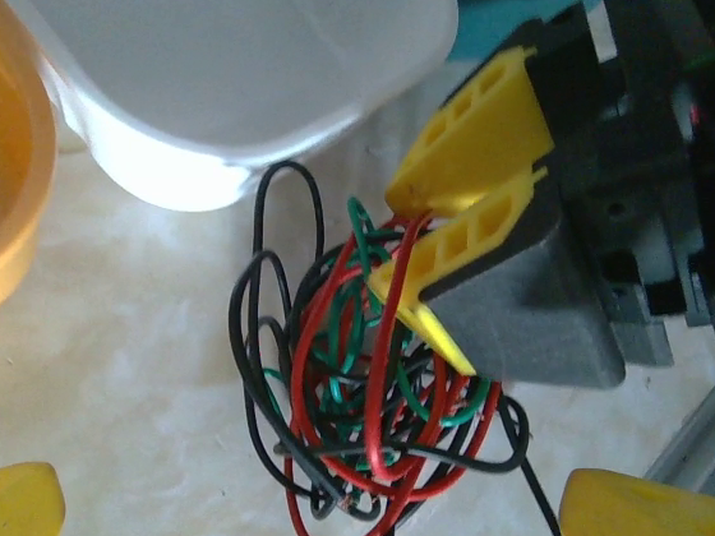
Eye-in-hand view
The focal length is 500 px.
- jaw alignment to the white tray at (226, 101): left: 3.8 cm; up: 5.7 cm
- viewer distance to the white tray at (226, 101): 22.4 cm
